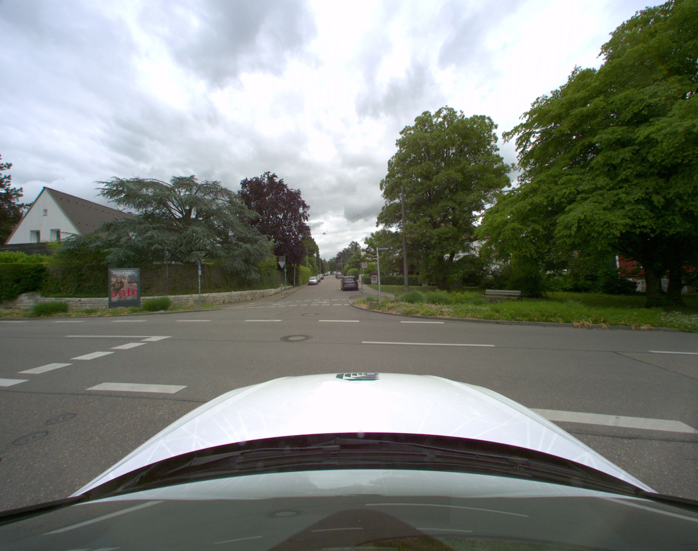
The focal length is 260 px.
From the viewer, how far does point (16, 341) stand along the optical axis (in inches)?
295

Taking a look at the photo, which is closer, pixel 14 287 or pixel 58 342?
pixel 58 342

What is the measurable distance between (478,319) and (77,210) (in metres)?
40.3

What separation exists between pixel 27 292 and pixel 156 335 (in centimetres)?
1734

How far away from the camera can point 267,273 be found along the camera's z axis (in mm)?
31363

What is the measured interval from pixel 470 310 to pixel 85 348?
37.9ft

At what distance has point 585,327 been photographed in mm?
8254

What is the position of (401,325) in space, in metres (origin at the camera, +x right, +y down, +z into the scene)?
(1.57, 1.68, 8.70)

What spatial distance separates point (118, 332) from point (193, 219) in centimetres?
1461

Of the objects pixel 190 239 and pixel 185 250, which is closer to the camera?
pixel 190 239

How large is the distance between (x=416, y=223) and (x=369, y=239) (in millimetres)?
29130

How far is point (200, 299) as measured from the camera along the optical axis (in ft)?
64.2

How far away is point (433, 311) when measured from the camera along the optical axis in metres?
10.3

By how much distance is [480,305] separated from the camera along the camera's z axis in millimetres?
11055

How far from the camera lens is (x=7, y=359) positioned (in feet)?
18.7

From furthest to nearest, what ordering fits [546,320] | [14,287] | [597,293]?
[597,293]
[14,287]
[546,320]

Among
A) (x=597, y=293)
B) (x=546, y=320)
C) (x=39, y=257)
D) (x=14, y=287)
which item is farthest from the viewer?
(x=597, y=293)

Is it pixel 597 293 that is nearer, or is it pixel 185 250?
pixel 185 250

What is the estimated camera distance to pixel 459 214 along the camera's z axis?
2090 centimetres

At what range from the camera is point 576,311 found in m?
8.95

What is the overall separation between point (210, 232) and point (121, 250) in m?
5.41

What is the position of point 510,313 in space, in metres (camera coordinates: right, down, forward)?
(5.47, 1.37, 9.13)

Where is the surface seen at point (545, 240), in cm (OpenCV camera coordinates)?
(1009, -172, 1374)
